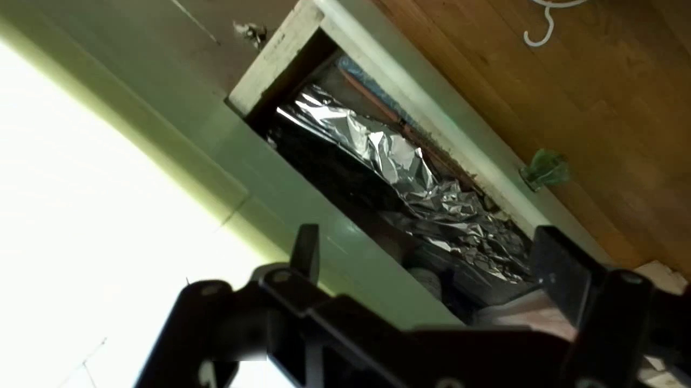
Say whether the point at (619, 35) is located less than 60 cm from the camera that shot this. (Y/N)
N
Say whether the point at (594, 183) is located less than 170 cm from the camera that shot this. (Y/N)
Y
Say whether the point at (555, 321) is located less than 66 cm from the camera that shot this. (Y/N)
Y
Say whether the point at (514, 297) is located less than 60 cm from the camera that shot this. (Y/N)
Y
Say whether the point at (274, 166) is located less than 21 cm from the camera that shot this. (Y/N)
N
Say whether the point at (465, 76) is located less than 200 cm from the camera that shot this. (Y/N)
Y
